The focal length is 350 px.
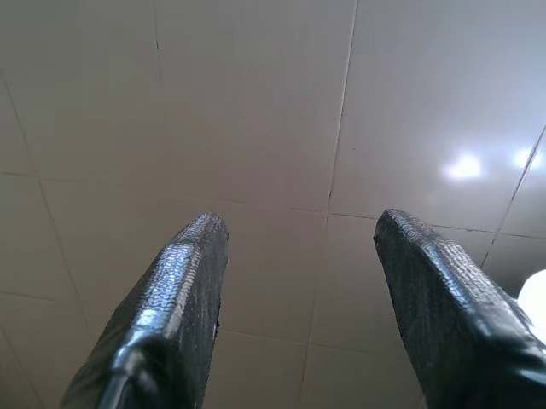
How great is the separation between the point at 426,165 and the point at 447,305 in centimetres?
36.4

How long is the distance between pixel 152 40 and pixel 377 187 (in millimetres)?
300

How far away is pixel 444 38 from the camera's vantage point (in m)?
0.326

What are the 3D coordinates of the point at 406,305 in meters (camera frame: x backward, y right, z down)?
(-0.079, 0.031, 0.024)

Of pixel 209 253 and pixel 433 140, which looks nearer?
pixel 209 253

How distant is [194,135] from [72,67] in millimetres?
156

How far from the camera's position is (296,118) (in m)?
0.384

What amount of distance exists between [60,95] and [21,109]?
6.6 cm

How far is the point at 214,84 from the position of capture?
37.8 centimetres

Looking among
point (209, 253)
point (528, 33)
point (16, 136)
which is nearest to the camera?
point (209, 253)

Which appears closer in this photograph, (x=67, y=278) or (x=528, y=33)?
(x=528, y=33)

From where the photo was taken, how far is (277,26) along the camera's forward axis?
33.9cm

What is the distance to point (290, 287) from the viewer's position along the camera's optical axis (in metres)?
0.518

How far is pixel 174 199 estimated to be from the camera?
46.5 cm

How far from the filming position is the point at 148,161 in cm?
44.1

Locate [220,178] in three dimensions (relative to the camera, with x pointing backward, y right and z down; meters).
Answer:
(-0.438, -0.067, -0.028)

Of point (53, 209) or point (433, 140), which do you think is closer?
point (433, 140)

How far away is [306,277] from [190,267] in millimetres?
449

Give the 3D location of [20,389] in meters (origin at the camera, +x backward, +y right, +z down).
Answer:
(-0.860, -0.629, 0.471)

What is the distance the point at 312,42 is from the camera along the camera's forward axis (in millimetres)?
342

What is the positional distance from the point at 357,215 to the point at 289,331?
25.3cm

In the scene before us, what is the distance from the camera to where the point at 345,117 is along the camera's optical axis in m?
0.376

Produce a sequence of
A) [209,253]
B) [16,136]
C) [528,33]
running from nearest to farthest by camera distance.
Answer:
[209,253]
[528,33]
[16,136]
